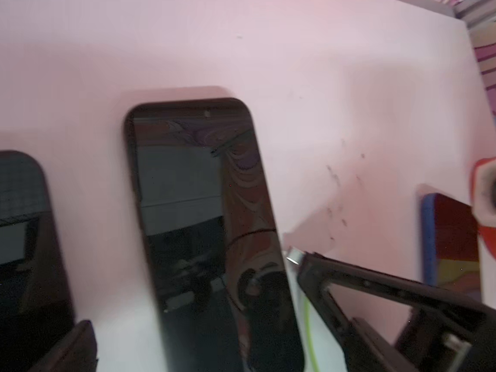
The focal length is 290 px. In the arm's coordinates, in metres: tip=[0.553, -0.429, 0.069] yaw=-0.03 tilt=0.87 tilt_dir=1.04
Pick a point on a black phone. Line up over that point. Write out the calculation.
Black phone: pixel (207, 220)
Going straight down, the gripper lands at: (174, 317)
Error right in the image ≈ 0.014 m
Error up in the image ≈ 0.040 m
Image right, in the arm's axes = (cos(yaw), sin(yaw)) = (cos(-0.03), sin(-0.03)) = (1.000, -0.030)
Image up, in the arm's axes = (-sin(yaw), cos(yaw)) = (0.030, 1.000)
Move = error right · image right + error up · image up = 0.014 · (1.000, -0.030) + 0.040 · (0.030, 1.000) = (0.015, 0.040) m
New position = tip + move = (0.553, -0.429) + (0.015, 0.040) = (0.568, -0.389) m
Distance to move = √(0.015² + 0.040²) = 0.043 m
Already lined up (within 0.02 m)? 0.043 ≥ 0.02, so no
